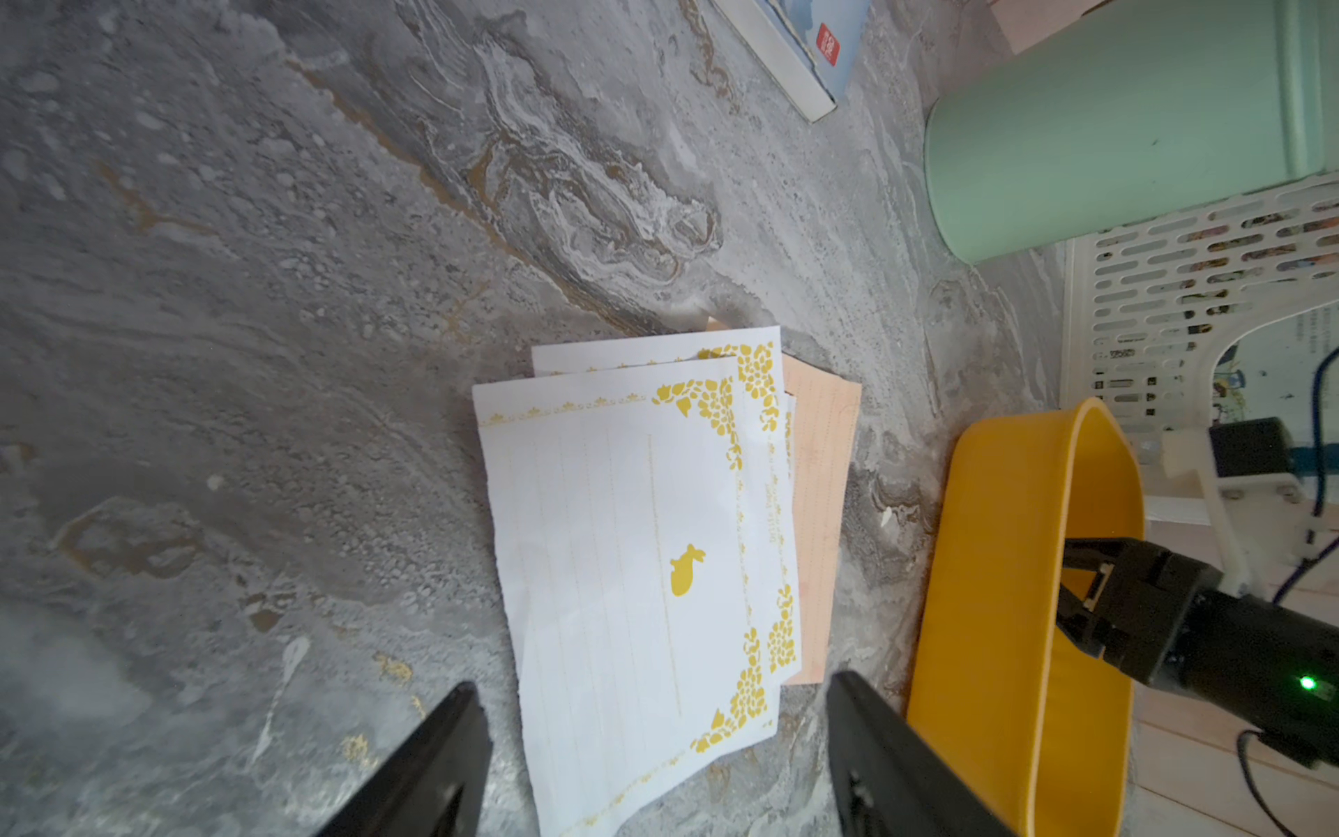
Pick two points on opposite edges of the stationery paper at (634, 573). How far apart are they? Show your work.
True span ~ 14.2 cm
Edge pixels: (606, 371), (666, 790)
Apparent span = sqrt((666 - 606)**2 + (790 - 371)**2) = 423 px
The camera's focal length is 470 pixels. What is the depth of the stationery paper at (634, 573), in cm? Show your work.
Depth = focal length * true span / apparent span = 470 * 14.2 / 423 = 15.8 cm
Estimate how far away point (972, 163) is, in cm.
26.9
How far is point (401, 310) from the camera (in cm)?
13.0
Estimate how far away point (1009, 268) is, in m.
0.35
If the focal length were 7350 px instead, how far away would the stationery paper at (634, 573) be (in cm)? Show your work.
Depth = focal length * true span / apparent span = 7350 * 14.2 / 423 = 246.7 cm
